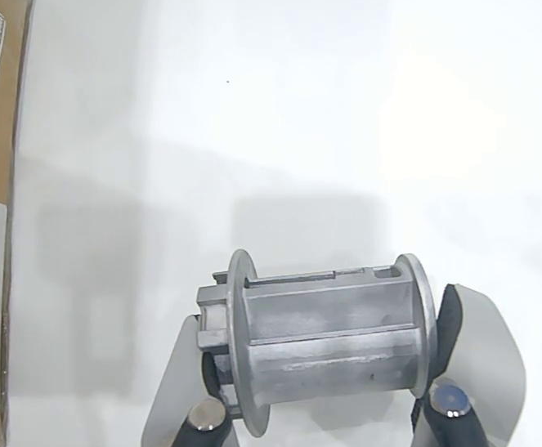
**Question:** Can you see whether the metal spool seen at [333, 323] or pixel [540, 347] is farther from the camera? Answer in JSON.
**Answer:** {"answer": "pixel [540, 347]"}

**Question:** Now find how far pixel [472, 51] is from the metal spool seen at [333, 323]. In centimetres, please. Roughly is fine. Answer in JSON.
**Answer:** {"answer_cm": 14}

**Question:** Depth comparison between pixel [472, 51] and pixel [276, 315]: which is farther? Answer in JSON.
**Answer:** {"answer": "pixel [472, 51]"}

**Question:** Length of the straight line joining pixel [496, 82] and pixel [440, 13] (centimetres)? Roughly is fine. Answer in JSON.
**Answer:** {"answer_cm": 4}

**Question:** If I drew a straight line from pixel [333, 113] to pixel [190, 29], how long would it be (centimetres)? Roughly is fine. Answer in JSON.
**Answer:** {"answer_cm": 8}

